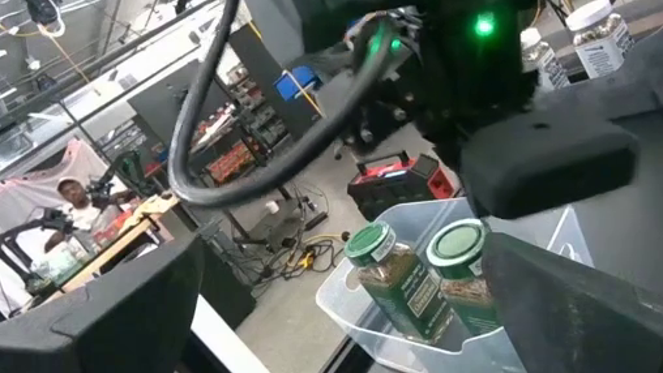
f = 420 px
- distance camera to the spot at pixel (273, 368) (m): 2.07
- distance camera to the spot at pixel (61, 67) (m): 4.13
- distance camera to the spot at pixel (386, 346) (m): 0.34
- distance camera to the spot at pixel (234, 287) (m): 2.61
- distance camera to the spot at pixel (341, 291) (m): 0.40
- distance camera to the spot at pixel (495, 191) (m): 0.17
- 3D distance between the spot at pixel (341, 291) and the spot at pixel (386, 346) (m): 0.08
